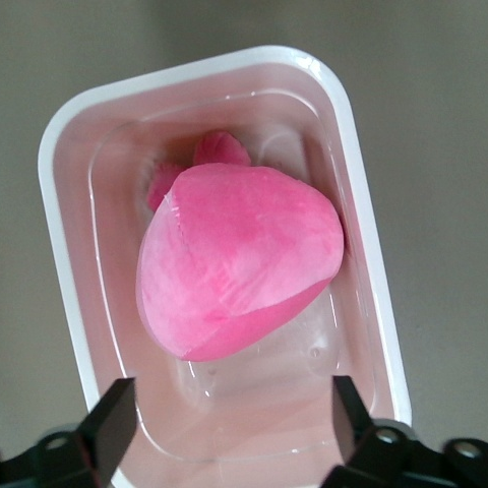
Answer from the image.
The remaining forward travel before the fingers are even with the toy at (237, 264) is 103 millimetres.
To face the toy at (237, 264) head-on, the arm should shift in its camera frame up.
